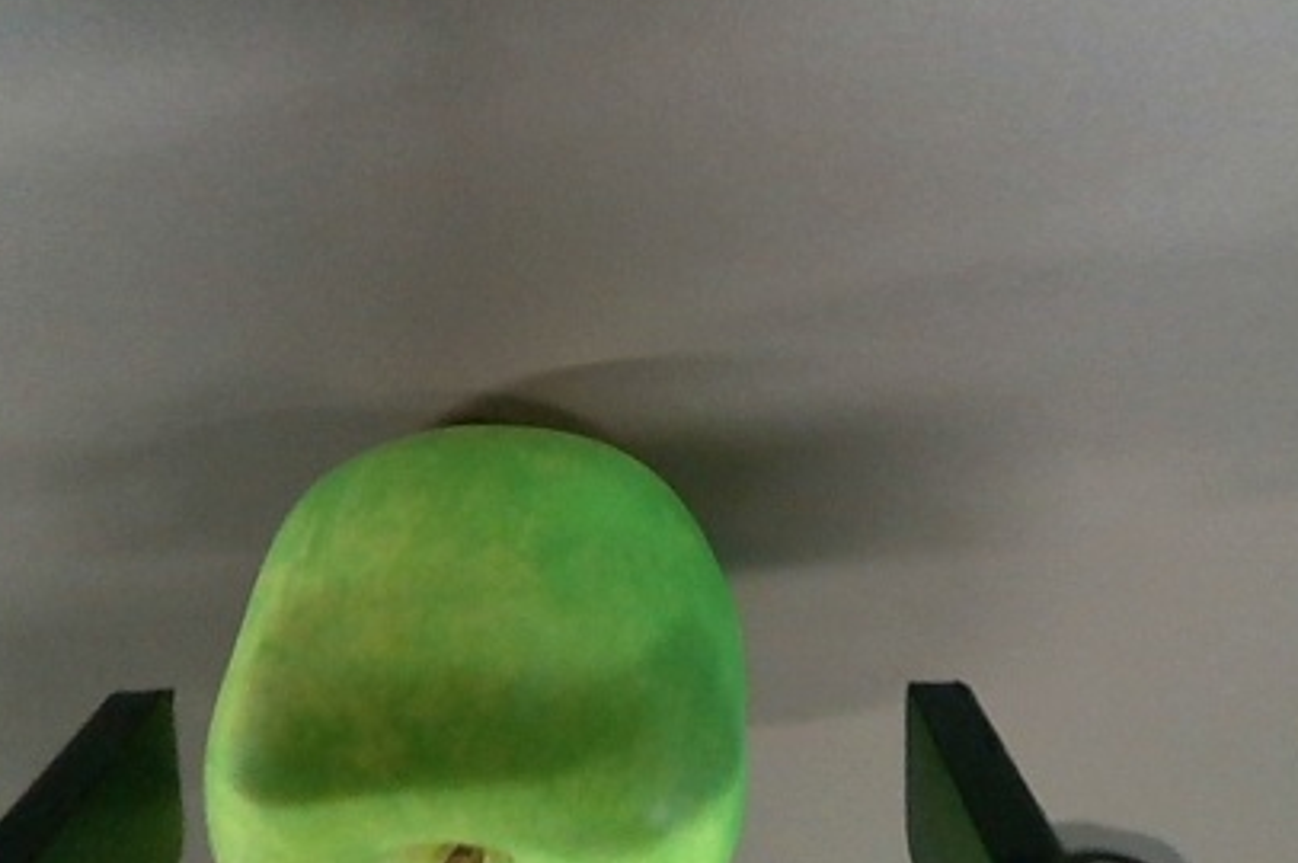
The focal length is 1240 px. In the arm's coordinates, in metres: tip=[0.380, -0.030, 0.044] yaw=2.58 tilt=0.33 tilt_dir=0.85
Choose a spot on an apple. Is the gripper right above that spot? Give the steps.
Apple: at (477, 749)
Going straight down, the gripper lands at: (542, 710)
Offset right in the picture ≈ -0.007 m
Offset up in the picture ≈ 0.002 m
Picture right, in the arm's axes = (cos(yaw), sin(yaw)) = (cos(2.58), sin(2.58)) = (-0.846, 0.533)
Picture up, in the arm's axes = (-sin(yaw), cos(yaw)) = (-0.533, -0.846)
Move = offset right × picture right + offset up × picture up = -0.007 × (-0.846, 0.533) + 0.002 × (-0.533, -0.846) = (0.005, -0.005) m
Goal = tip + move = (0.380, -0.030) + (0.005, -0.005) = (0.385, -0.035) m
Distance to move = √(0.005² + (-0.005)²) = 0.007 m
Lined up (within 0.02 m)? 0.007 < 0.02, so yes
